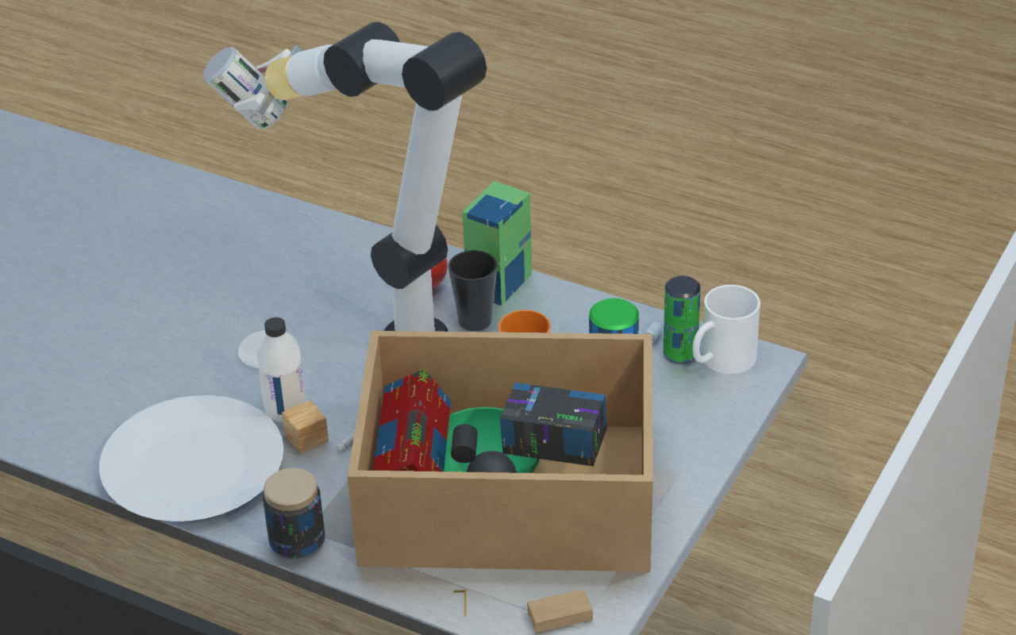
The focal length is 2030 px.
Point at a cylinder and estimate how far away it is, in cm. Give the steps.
Position in the image: (464, 443)
Opposite edges: (462, 463), (466, 424)
Apparent size = sqrt((466 - 462)**2 + (463 - 424)**2) = 39 px
Actual size ~ 5.3 cm
Distance from the camera = focal length * actual size / apparent size = 2030 * 5.3 / 39 = 275.9 cm
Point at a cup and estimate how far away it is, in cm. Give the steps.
Position in the image: (473, 288)
Opposite edges: (452, 290), (494, 290)
Apparent size = 494 - 452 = 42 px
Actual size ~ 6.3 cm
Distance from the camera = focal length * actual size / apparent size = 2030 * 6.3 / 42 = 304.5 cm
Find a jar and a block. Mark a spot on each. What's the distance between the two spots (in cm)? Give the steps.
Jar: at (293, 513), depth ~ 272.8 cm
Block: at (559, 610), depth ~ 267.1 cm
Difference in the image plane ~ 37.7 cm
Depth difference = 272.8 - 267.1 = 5.7 cm
Straight-line distance = sqrt(difference in the image plane**2 + depth difference**2) = sqrt(37.7**2 + 5.7**2) = 38.1 cm
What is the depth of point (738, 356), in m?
3.041
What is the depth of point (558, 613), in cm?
266.7
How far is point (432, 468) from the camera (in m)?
2.773
